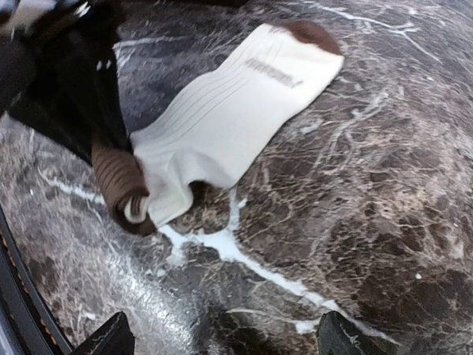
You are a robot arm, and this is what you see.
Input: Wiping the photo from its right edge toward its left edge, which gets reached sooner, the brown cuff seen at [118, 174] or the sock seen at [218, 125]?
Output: the sock
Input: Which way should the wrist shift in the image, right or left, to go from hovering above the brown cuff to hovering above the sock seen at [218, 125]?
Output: right
